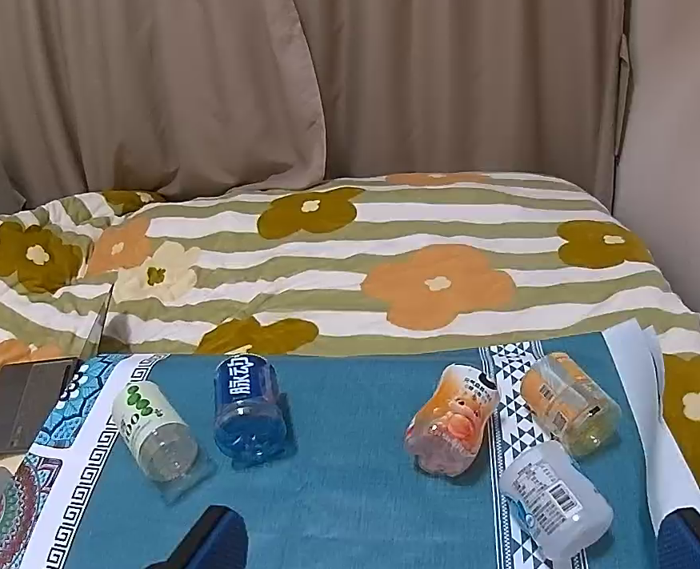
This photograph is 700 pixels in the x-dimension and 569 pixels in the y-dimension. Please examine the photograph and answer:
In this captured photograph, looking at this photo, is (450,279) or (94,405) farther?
(450,279)

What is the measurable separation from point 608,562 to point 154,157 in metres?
1.696

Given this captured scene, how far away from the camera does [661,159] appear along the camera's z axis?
107.8 cm

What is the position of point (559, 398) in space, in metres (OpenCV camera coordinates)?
(0.171, 0.091, 0.367)

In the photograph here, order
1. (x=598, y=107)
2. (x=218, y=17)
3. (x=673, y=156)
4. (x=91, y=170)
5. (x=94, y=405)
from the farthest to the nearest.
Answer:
(x=91, y=170)
(x=598, y=107)
(x=218, y=17)
(x=673, y=156)
(x=94, y=405)

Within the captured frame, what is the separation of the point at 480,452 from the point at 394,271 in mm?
615

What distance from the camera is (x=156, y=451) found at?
1.278 feet

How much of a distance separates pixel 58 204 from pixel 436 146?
1243 mm

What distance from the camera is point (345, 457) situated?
410mm

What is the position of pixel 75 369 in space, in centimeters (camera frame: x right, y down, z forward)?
(-60.0, 15.0, 93.0)

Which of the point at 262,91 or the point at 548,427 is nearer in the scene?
the point at 548,427

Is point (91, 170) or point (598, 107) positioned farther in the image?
point (91, 170)

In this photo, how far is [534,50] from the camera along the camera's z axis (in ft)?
4.274

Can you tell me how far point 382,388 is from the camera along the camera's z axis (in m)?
0.476

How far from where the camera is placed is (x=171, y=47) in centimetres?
130.4

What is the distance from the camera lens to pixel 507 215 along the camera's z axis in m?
1.125

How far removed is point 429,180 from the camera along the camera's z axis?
1.344 meters

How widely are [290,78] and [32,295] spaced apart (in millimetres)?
875

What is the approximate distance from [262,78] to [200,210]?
416 millimetres

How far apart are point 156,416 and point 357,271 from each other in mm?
643

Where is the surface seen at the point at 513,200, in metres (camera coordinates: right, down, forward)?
(0.405, -0.224, 1.195)

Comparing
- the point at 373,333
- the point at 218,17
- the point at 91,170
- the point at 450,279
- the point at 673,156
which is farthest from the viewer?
the point at 91,170

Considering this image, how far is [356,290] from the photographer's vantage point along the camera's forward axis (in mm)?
949
